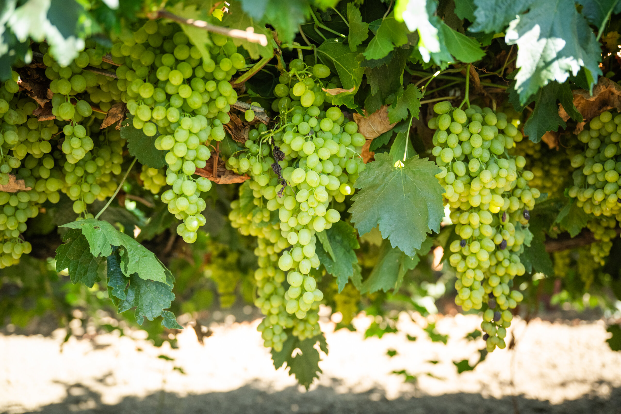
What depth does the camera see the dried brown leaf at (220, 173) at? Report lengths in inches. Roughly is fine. 29
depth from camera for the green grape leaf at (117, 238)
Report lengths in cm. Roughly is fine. 66
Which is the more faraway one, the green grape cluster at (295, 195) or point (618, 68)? point (618, 68)
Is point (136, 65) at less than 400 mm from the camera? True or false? false
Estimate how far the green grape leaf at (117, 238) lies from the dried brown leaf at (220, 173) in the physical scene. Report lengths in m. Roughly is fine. 0.15
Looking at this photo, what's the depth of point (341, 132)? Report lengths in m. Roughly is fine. 0.70
